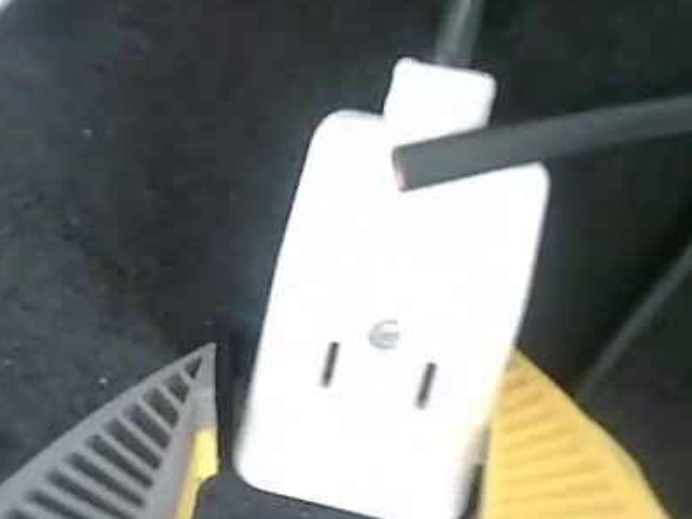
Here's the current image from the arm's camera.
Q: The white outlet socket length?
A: Around 0.059 m.
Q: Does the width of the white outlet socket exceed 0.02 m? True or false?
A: True.
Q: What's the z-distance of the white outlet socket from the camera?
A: Around 0.102 m.
